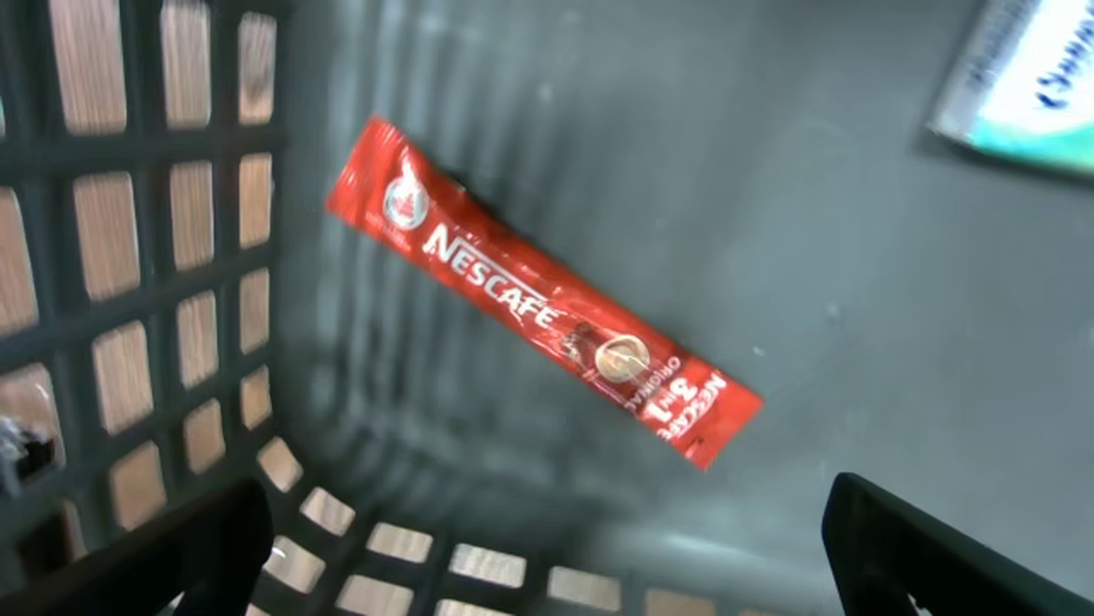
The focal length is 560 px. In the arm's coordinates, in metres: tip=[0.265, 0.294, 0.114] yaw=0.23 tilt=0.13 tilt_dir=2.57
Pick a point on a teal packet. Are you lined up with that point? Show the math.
Teal packet: pixel (1016, 105)
Where the gripper would land: (571, 315)
Gap right in the image ~ 0.105 m
Gap up in the image ~ 0.066 m
Image right, in the arm's axes = (cos(yaw), sin(yaw)) = (cos(0.23), sin(0.23)) = (0.974, 0.228)
Image up, in the arm's axes = (-sin(yaw), cos(yaw)) = (-0.228, 0.974)
Move = gap right * image right + gap up * image up = 0.105 * (0.974, 0.228) + 0.066 * (-0.228, 0.974) = (0.087, 0.088) m
Goal = tip + move = (0.265, 0.294) + (0.087, 0.088) = (0.352, 0.382) m
Length of the move = sqrt(0.087**2 + 0.088**2) = 0.124 m
Lined up (within 0.02 m)? 0.124 >= 0.02, so no
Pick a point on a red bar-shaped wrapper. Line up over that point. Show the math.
Red bar-shaped wrapper: pixel (397, 199)
Where the gripper would land: (571, 315)
Gap right in the image ~ -0.053 m
Gap up in the image ~ 0.036 m
Image right, in the arm's axes = (cos(yaw), sin(yaw)) = (cos(0.23), sin(0.23)) = (0.974, 0.228)
Image up, in the arm's axes = (-sin(yaw), cos(yaw)) = (-0.228, 0.974)
Move = gap right * image right + gap up * image up = -0.053 * (0.974, 0.228) + 0.036 * (-0.228, 0.974) = (-0.060, 0.023) m
Goal = tip + move = (0.265, 0.294) + (-0.060, 0.023) = (0.205, 0.317) m
Length of the move = sqrt((-0.060)**2 + 0.023**2) = 0.064 m
Lined up to begin with (within 0.02 m)? 0.064 >= 0.02, so no
